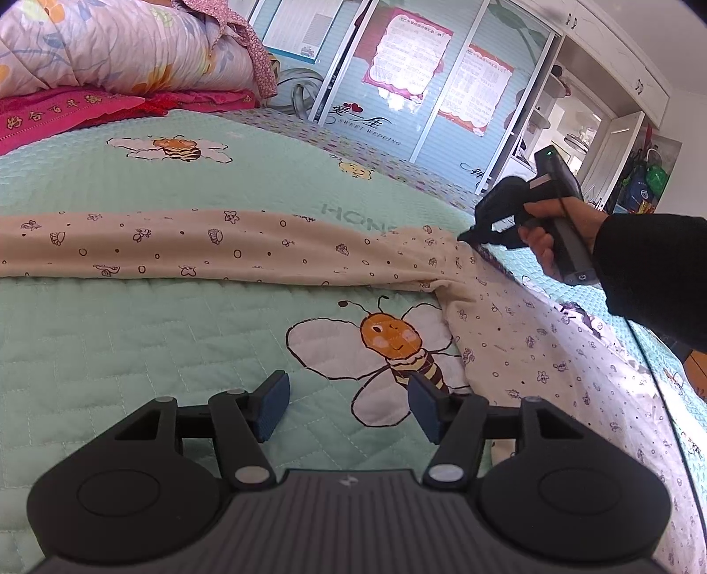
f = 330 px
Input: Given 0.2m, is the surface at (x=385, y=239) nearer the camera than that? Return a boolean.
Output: False
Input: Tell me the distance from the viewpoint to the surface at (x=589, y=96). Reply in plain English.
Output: 2.029m.
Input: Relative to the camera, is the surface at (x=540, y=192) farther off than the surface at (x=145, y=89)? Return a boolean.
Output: False
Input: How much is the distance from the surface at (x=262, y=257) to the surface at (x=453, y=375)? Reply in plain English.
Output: Just about 0.154m.
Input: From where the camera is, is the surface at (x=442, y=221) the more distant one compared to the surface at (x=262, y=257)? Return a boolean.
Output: True
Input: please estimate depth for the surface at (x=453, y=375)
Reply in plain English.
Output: Maybe 0.211m.
